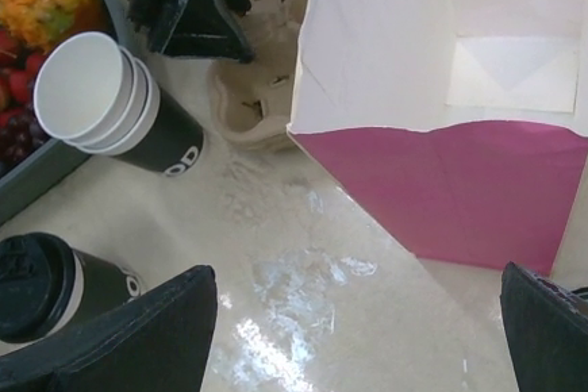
Q: Which direction and how far sideways to align the fingertips with the bag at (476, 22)?
A: 3.9 inches right
Q: In image terms, is the cup at (41, 285) left of the end effector? Return a boolean.
A: True
Q: Advance the TCP 13 inches along its approach direction: would it remain short of the cup at (41, 285)? Return a boolean.
A: False
Q: From where this photo was taken, how far away is the bag?
A: 18.2 inches
